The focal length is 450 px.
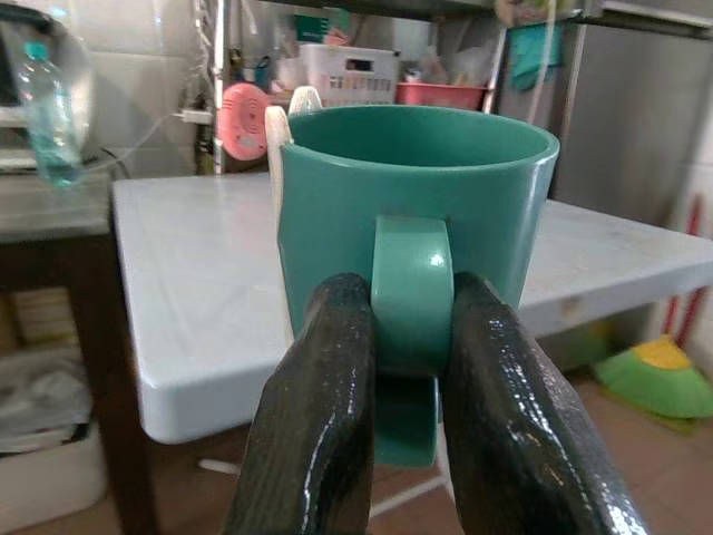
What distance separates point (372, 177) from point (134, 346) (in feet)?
0.976

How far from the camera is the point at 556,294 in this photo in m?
0.456

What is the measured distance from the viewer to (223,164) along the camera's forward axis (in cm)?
97.7

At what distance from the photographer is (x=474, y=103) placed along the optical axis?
1.200 metres

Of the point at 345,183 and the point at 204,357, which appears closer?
the point at 345,183

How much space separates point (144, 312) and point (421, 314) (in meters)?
0.347

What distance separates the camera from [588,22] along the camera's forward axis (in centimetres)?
99.2

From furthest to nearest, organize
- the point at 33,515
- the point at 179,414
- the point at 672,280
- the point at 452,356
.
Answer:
the point at 33,515, the point at 672,280, the point at 179,414, the point at 452,356

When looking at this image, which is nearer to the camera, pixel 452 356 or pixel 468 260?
pixel 452 356

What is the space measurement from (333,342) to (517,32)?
1.269 m

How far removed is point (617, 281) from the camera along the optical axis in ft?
1.652

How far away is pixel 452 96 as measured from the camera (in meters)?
1.156

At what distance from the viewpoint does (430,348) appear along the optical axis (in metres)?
0.077

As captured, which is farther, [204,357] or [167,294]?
[167,294]

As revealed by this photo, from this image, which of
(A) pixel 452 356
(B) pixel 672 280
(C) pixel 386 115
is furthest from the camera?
(B) pixel 672 280

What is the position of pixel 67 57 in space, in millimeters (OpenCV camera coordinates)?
(-613, -426, 951)

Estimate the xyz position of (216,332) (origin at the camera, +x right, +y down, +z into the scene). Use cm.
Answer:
(-10.8, 5.6, 34.5)

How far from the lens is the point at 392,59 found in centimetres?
104.8

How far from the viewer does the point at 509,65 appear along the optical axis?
1.161 m

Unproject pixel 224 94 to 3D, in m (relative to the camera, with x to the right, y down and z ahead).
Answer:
(-0.263, -0.327, 0.892)

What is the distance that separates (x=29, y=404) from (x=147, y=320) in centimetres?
79.2

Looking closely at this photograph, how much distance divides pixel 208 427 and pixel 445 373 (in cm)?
26.7

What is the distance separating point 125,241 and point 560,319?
50.4 centimetres
